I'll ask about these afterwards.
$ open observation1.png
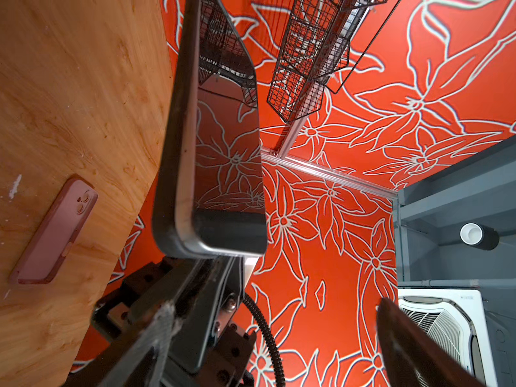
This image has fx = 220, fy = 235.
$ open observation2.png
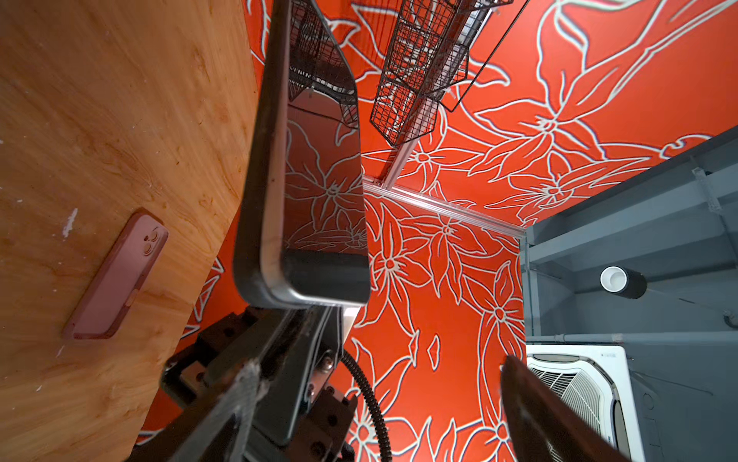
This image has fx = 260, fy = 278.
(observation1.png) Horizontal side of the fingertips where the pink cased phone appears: left
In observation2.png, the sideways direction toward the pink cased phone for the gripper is left.
